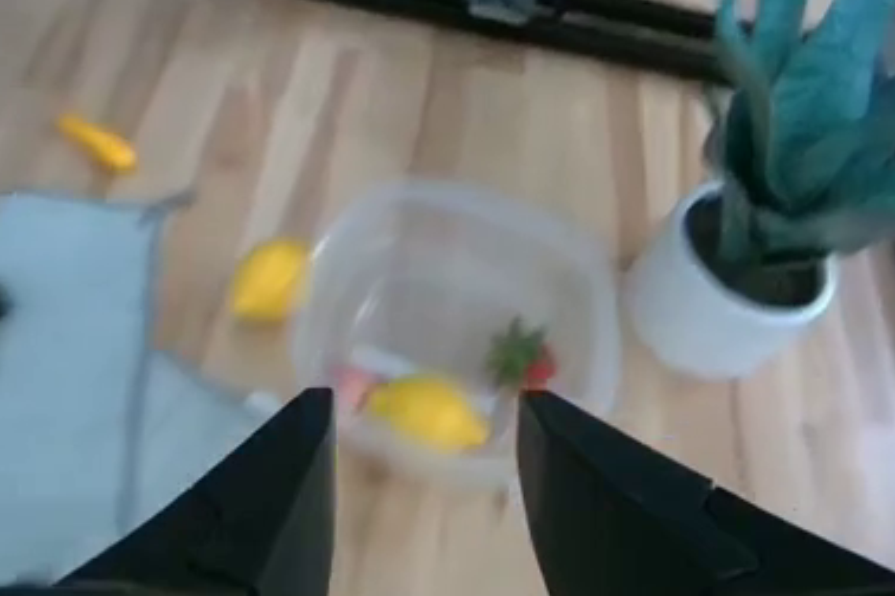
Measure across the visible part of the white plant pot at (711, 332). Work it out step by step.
Real size ~ 9.0 cm
Opposite edges: (651, 245), (791, 338)
Apparent size = sqrt((791 - 651)**2 + (338 - 245)**2) = 168 px
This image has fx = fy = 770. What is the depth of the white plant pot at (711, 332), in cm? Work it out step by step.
Distance from the camera = focal length * real size / apparent size = 770 * 9.0 / 168 = 41.2 cm
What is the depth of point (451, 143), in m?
0.539
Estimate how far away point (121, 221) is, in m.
0.460
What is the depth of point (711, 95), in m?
0.606
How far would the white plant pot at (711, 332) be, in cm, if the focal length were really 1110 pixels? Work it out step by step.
Distance from the camera = focal length * real size / apparent size = 1110 * 9.0 / 168 = 59.5 cm
